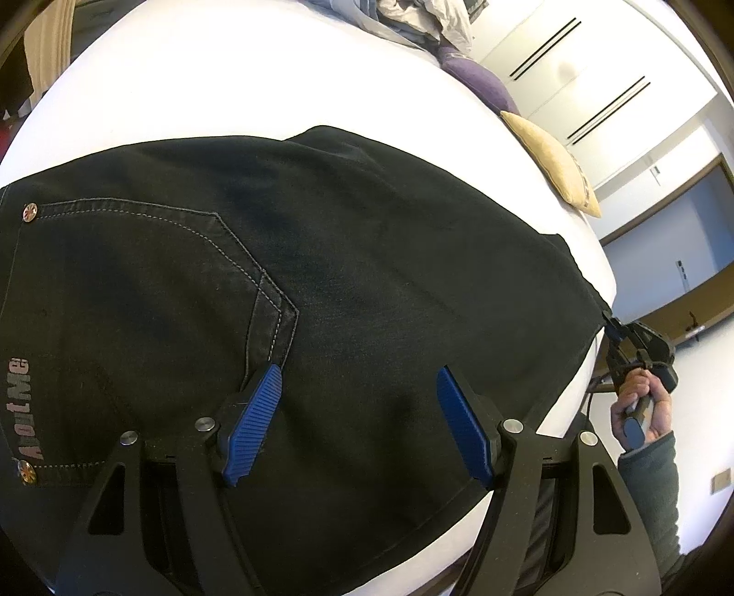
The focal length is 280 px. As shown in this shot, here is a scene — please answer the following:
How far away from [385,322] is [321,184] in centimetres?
9.7

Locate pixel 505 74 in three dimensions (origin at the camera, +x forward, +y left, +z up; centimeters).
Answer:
(212.6, -164.8, 252.7)

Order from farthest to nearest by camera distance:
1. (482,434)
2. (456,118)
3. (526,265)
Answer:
(456,118)
(526,265)
(482,434)

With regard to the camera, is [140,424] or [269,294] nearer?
[140,424]

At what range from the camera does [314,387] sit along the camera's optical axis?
0.433ft

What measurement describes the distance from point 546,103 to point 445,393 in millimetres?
3453

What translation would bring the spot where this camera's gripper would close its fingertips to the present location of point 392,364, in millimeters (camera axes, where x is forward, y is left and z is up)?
(25, -18, -2)

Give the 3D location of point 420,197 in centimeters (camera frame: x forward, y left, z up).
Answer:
(21.5, -4.9, 8.1)

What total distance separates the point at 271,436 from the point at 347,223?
12.9 centimetres

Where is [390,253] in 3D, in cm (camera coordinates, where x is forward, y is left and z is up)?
(18.5, -2.0, 3.0)

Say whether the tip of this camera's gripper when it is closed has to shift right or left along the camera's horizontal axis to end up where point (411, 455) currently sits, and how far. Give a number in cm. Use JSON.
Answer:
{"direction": "right", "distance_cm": 2.8}

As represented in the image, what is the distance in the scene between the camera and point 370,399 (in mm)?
142

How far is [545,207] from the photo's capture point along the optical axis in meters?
0.549

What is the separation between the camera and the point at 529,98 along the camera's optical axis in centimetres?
210.1

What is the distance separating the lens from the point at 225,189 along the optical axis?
145mm

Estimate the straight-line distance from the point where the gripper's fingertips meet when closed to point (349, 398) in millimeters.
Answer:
18

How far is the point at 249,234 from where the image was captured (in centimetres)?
14.2

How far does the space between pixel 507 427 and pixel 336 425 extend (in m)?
0.083

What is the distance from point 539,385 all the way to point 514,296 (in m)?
0.085

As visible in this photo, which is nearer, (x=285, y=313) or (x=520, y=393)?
(x=285, y=313)

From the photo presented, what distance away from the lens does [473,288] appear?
0.216m

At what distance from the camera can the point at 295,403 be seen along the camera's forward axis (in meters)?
0.125

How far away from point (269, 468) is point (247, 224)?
12.5 cm

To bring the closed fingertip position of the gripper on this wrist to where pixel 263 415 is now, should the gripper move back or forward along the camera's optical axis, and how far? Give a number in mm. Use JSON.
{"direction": "back", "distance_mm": 39}

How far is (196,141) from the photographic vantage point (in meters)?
0.149

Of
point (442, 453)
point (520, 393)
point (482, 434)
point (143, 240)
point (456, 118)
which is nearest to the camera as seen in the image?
point (482, 434)

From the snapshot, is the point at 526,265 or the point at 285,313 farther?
the point at 526,265
